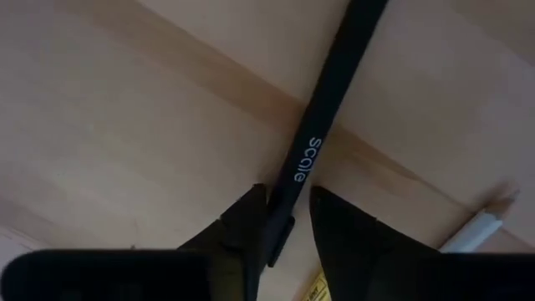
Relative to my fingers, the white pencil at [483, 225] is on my right.
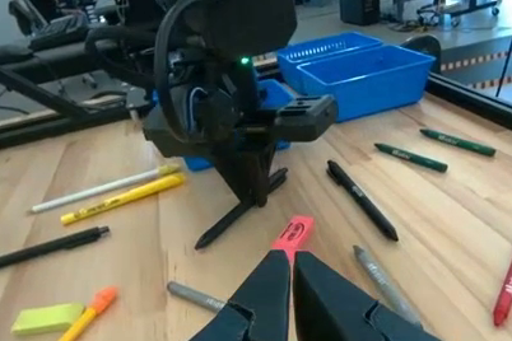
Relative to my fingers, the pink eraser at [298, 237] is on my right.
